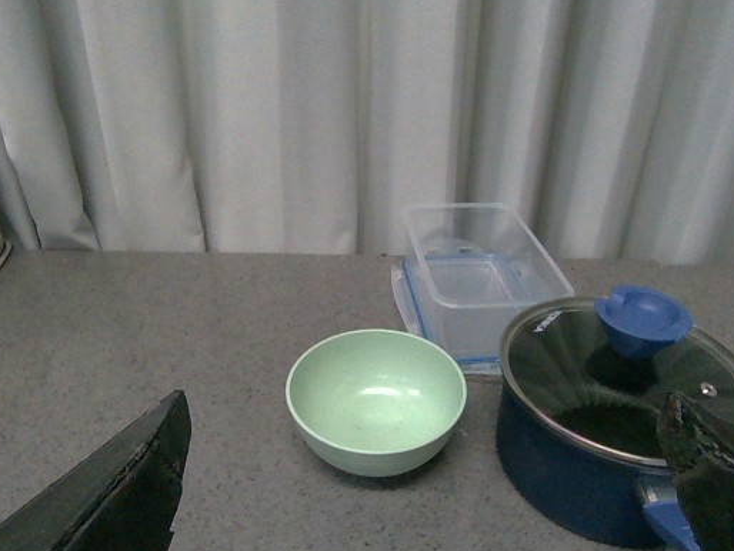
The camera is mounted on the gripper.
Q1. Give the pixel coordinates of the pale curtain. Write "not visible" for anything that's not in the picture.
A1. 337,70

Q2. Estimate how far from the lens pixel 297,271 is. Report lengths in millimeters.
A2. Roughly 678 mm from the viewpoint.

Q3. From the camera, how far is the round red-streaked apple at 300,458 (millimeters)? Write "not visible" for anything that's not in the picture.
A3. not visible

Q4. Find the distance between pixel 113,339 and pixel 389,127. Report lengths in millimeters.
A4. approx 370 mm

